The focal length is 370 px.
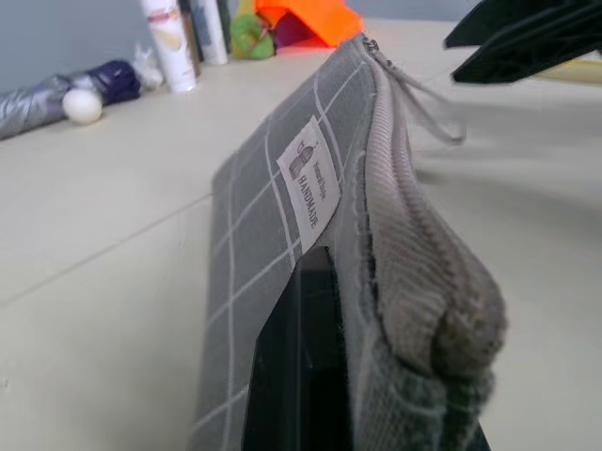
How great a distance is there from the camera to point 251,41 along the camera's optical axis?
1.950ft

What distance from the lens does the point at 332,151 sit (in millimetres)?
126

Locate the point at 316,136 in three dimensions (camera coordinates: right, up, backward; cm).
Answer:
(0.6, 3.4, -14.0)

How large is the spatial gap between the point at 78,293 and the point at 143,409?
0.306ft

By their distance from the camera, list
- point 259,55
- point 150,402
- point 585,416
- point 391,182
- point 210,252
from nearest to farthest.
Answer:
point 391,182
point 585,416
point 150,402
point 210,252
point 259,55

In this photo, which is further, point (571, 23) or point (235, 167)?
point (235, 167)

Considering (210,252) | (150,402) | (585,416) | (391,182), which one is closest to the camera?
(391,182)

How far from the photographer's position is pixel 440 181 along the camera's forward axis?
0.241m

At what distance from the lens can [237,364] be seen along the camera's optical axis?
5.00 inches

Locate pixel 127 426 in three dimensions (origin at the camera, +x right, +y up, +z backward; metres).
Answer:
(-0.064, -0.073, -0.135)

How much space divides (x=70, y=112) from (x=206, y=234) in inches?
13.41

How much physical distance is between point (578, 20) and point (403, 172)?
14.0 cm

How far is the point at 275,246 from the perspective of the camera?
136mm

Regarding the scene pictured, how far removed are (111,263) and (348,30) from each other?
1.899 ft

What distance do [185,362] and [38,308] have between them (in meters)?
0.101

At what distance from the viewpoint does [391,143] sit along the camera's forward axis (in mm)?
88

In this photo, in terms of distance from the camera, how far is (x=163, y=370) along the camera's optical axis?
0.505ft

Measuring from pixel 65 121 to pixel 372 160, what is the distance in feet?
1.743

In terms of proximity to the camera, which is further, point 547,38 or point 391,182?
point 547,38

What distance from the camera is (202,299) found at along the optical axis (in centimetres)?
18.5

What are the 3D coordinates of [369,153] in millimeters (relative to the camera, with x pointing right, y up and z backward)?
(16, 17, -86)

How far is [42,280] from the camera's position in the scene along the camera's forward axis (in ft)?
0.705
